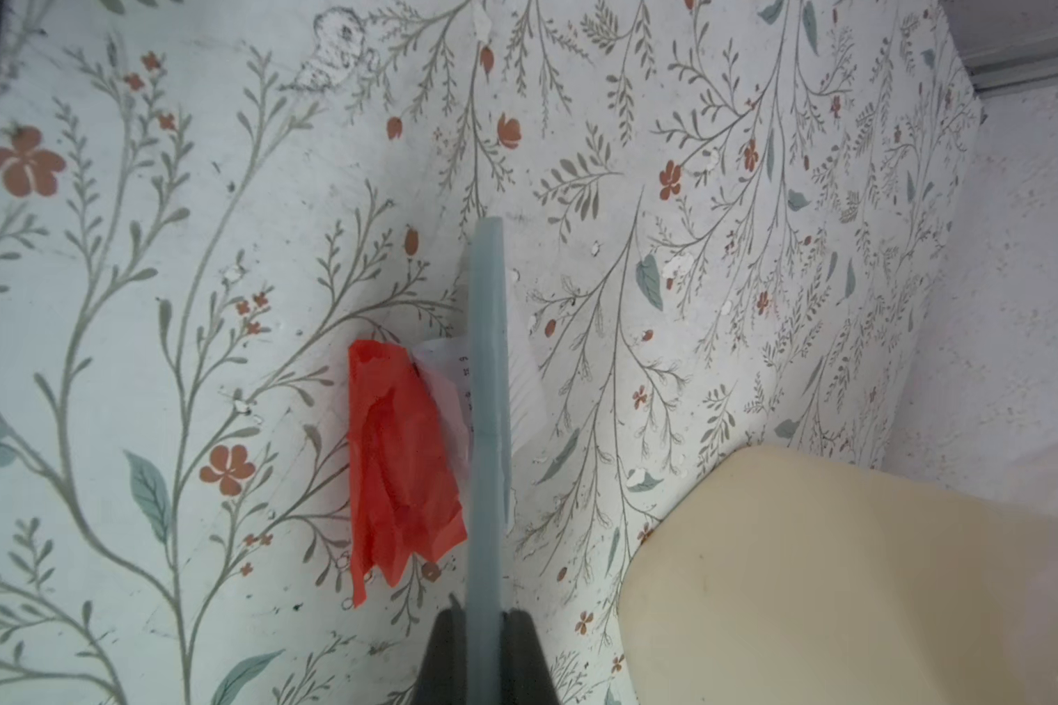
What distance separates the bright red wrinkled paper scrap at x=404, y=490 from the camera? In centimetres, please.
Approx. 17.7 centimetres
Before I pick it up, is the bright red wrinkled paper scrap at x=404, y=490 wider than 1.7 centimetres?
Yes
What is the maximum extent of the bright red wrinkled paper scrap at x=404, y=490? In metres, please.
Approx. 0.082 metres
